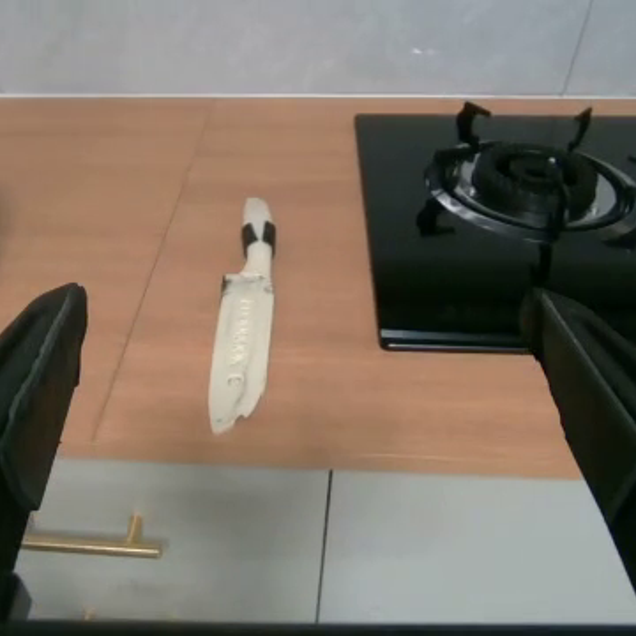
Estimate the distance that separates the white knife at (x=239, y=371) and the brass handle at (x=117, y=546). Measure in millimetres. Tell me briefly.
About 215 millimeters, straight-line.
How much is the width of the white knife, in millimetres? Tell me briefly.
I'd estimate 39 millimeters.
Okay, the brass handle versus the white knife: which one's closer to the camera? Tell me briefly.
I'd say the white knife.
